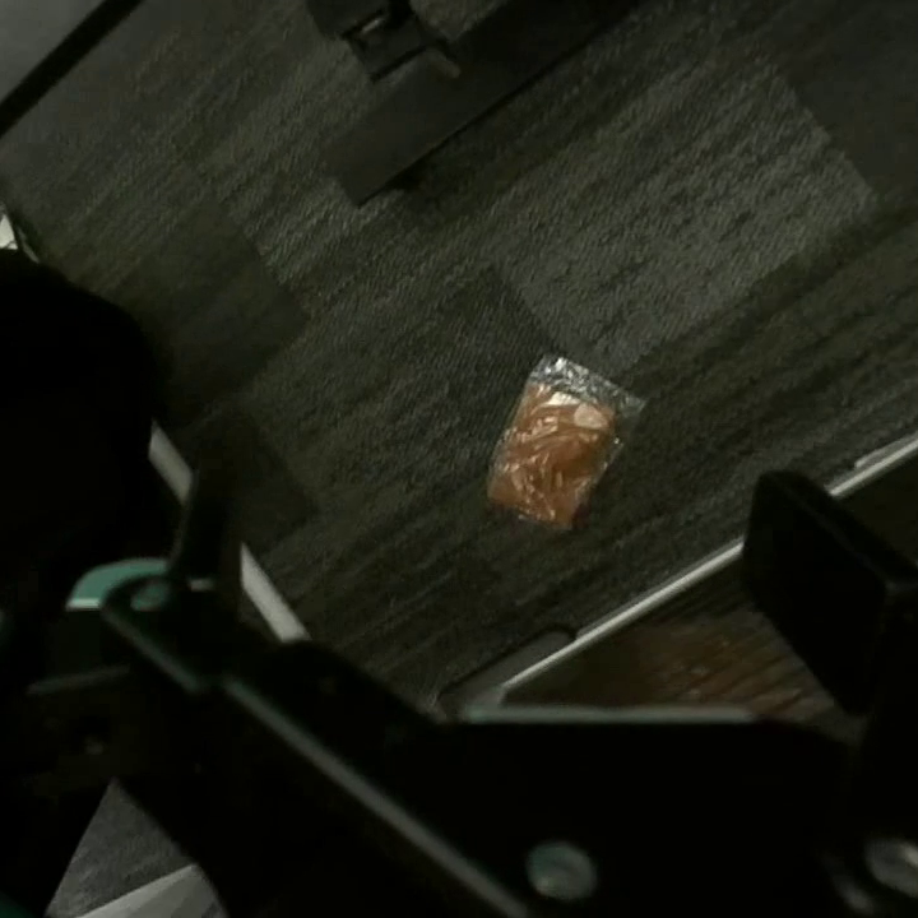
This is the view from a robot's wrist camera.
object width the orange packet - 0.125 m.
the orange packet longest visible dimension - 0.190 m.
